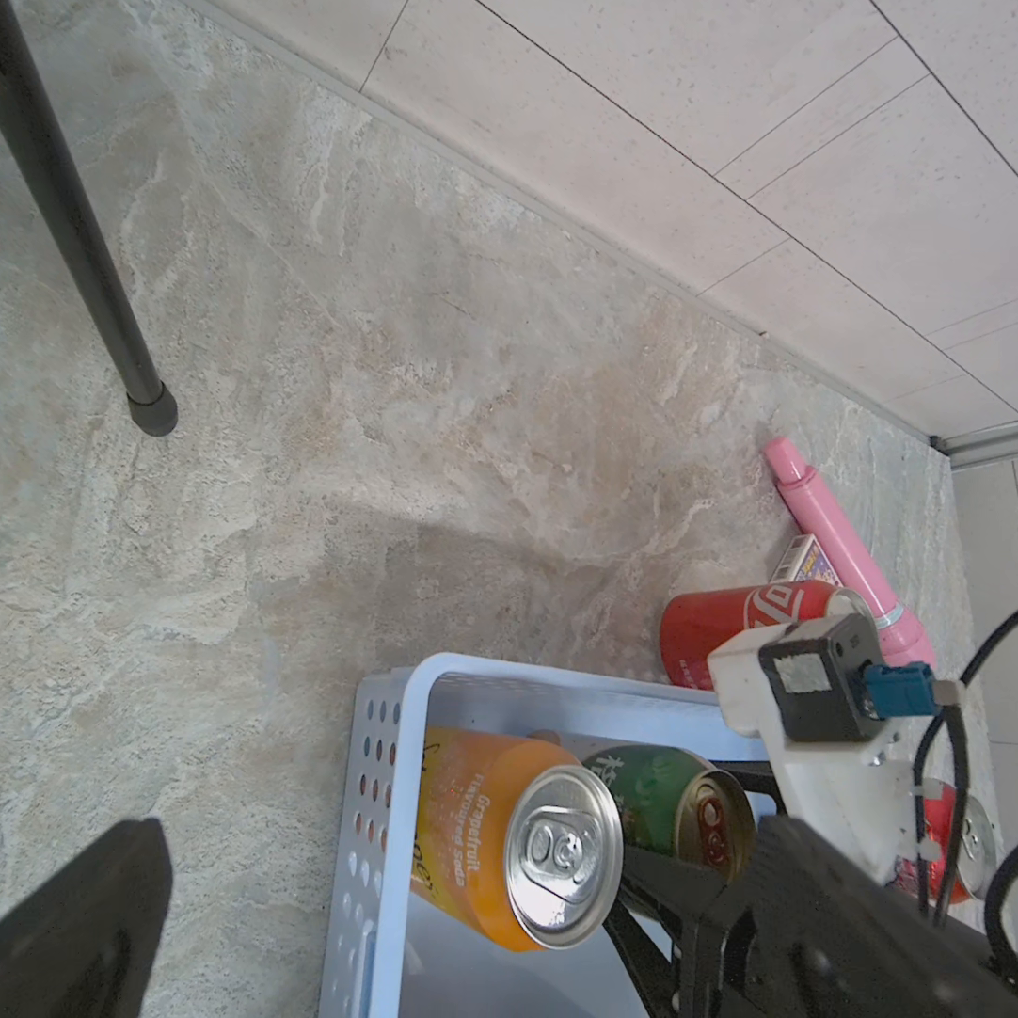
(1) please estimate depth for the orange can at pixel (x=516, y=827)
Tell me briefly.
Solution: The distance from the camera to the orange can at pixel (x=516, y=827) is 207 millimetres.
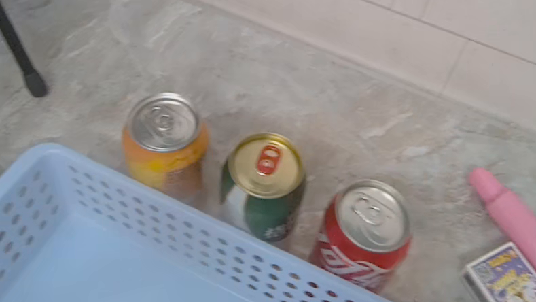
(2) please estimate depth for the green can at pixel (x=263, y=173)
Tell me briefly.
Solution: The distance from the camera to the green can at pixel (x=263, y=173) is 331 millimetres.
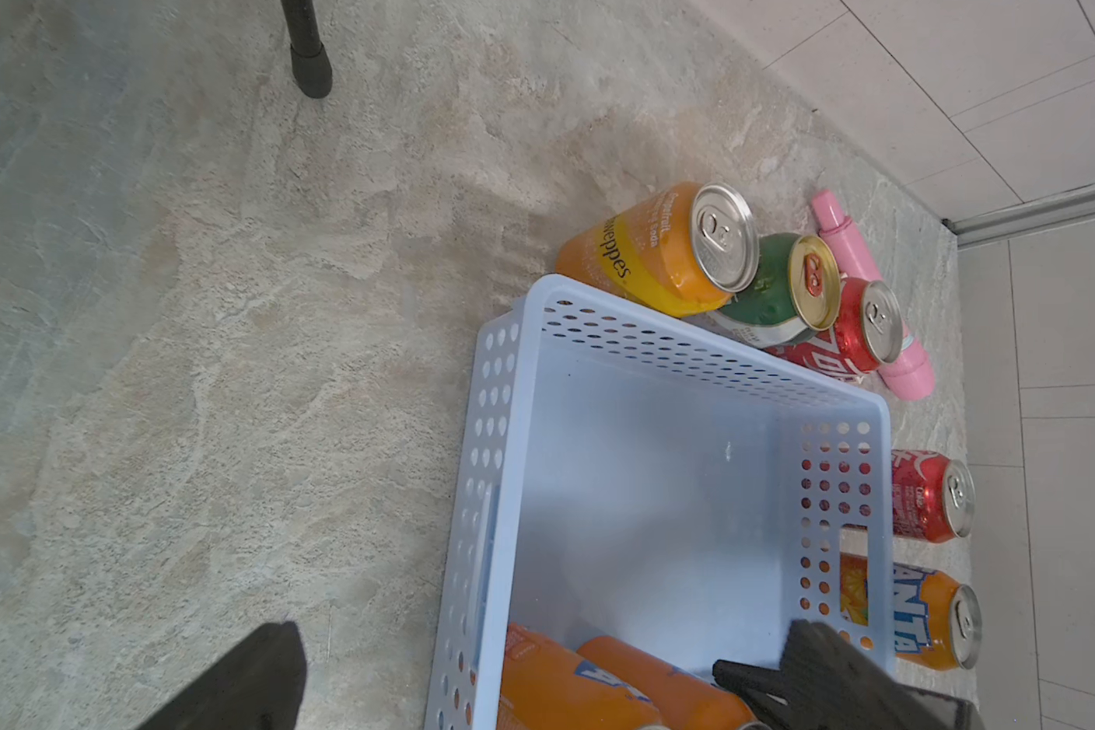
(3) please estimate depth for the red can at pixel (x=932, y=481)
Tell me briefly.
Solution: The distance from the camera to the red can at pixel (x=932, y=481) is 376 millimetres.
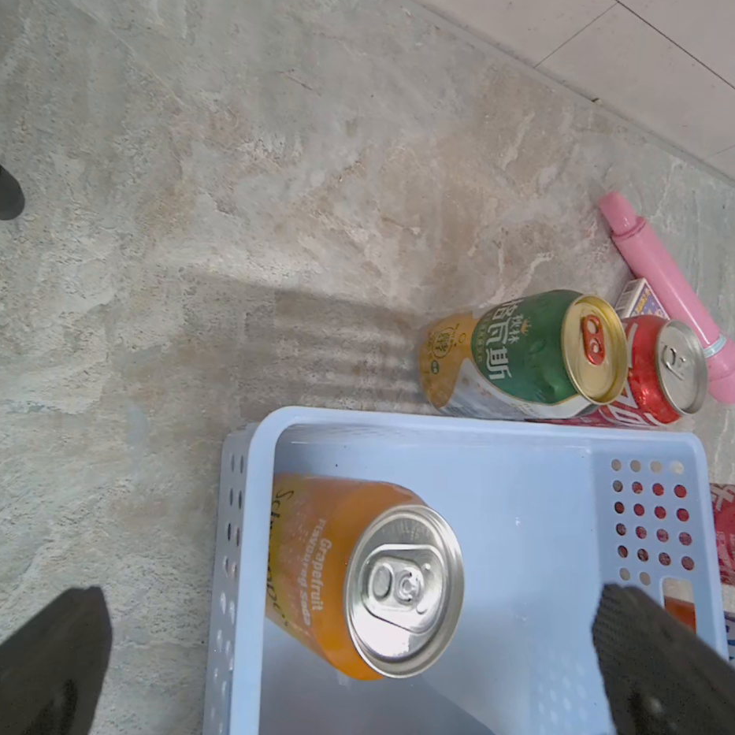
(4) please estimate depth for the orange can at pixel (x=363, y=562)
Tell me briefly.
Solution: The distance from the camera to the orange can at pixel (x=363, y=562) is 181 millimetres.
